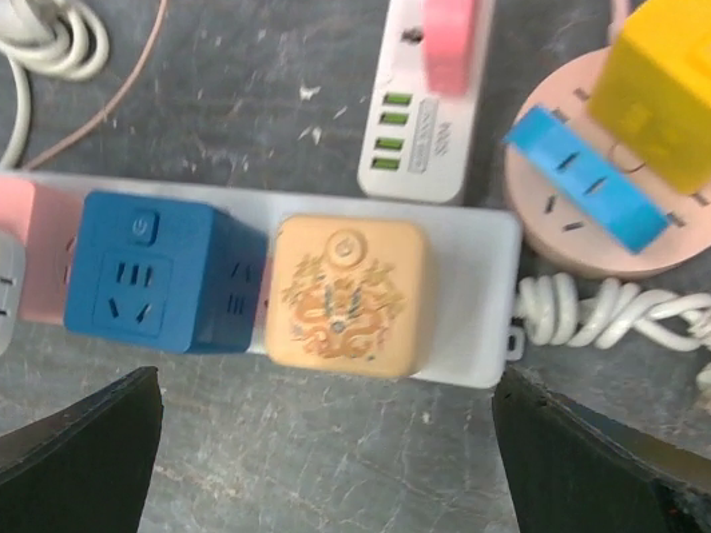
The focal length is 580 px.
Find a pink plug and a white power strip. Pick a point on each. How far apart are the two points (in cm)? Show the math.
Pink plug: pixel (443, 38), depth ≈ 21.4 cm
White power strip: pixel (420, 123), depth ≈ 26.6 cm
Difference in the image plane ≈ 1.5 cm
Depth difference = 26.6 - 21.4 = 5.2 cm
Straight-line distance = √(difference in the image plane² + depth difference²) = √(1.5² + 5.2²) = 5.4 cm
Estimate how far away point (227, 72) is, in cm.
32.6
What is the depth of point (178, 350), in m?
0.219
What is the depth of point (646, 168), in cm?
24.3
